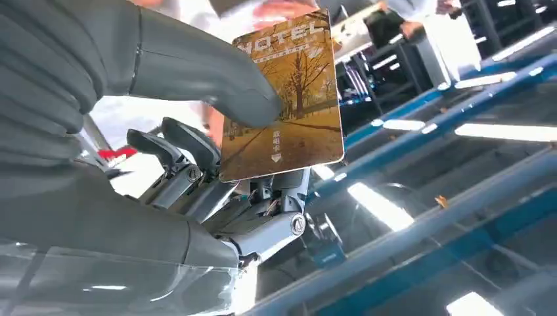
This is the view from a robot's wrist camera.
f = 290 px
**Question:** Of the spot at pixel (384,245) and the spot at pixel (374,28), which is a longer way from the camera? Format: JSON
**Answer:** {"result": "spot at pixel (374,28)"}

**Question:** Along the viewing direction, how far away is the spot at pixel (348,29), in m? Format: JSON
**Answer:** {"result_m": 2.57}

**Question:** Estimate how far from the lens the spot at pixel (341,21) is. Measure in m. Format: JSON
**Answer:** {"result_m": 2.42}

**Question:** What distance separates the spot at pixel (365,170) from the camera, in m? Format: JSON
**Answer:** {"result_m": 3.70}

**Question:** Depth order question: does the spot at pixel (499,96) come after the spot at pixel (376,263) going away from the camera? Format: JSON
**Answer:** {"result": true}

